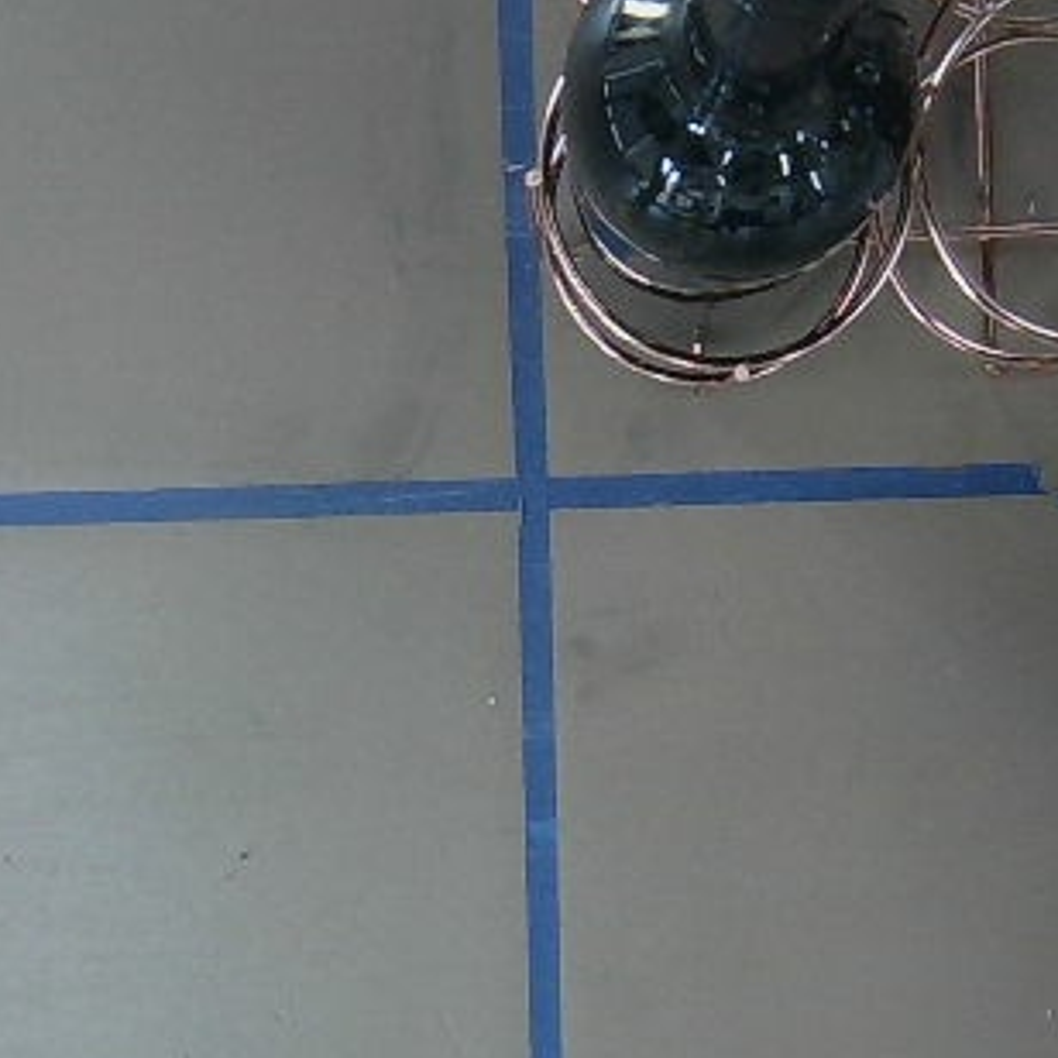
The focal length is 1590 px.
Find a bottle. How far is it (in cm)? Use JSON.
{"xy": [740, 60], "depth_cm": 26.8}
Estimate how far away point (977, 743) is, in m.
0.49
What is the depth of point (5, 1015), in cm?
50.1
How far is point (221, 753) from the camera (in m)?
0.49
